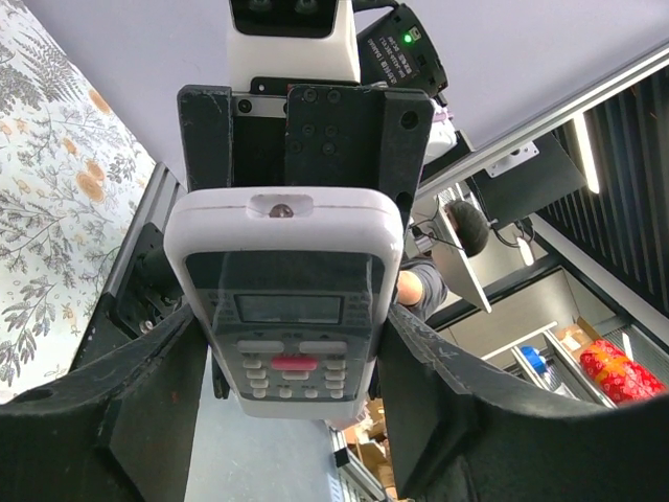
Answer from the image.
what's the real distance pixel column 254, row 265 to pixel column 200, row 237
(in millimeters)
14 mm
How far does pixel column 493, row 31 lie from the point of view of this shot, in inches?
Looks like 30.0 in.
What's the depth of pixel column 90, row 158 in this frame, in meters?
Pixel column 90, row 158 sits about 0.534 m away.
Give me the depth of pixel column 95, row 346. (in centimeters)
Roughly 37.3 cm.
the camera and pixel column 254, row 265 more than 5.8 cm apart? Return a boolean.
True
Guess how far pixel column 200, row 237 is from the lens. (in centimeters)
Pixel column 200, row 237 sits about 9.8 cm away.
